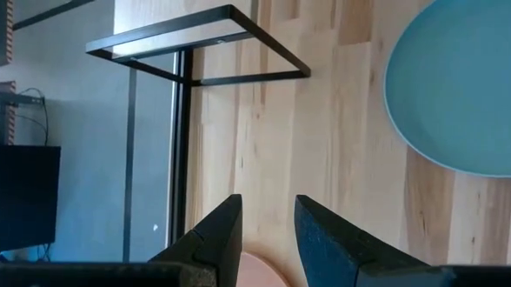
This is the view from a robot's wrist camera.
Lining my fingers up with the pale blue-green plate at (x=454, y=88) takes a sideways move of 19.9 cm right.
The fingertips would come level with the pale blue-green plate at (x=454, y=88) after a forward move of 19.2 cm.
